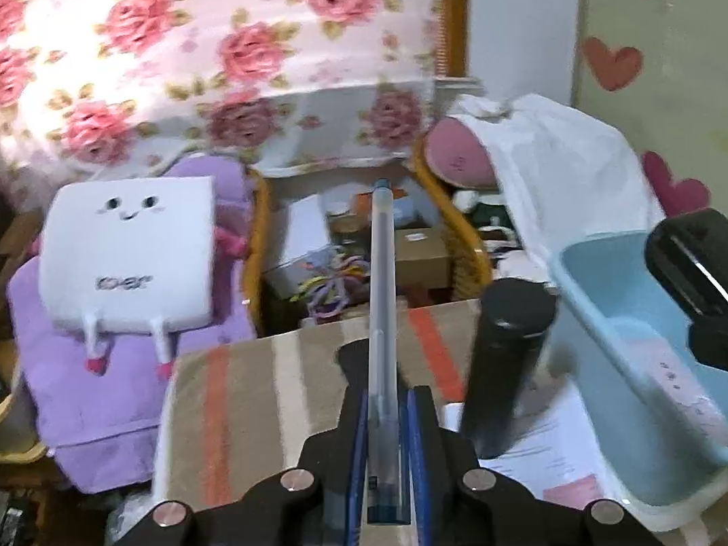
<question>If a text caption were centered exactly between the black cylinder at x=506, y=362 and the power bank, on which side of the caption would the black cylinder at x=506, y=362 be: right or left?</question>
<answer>Left</answer>
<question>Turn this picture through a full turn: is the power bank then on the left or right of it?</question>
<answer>Right</answer>
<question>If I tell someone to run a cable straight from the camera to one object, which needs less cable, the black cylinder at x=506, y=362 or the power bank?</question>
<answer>The power bank</answer>
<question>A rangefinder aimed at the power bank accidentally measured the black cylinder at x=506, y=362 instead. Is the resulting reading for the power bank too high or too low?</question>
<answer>Too high</answer>
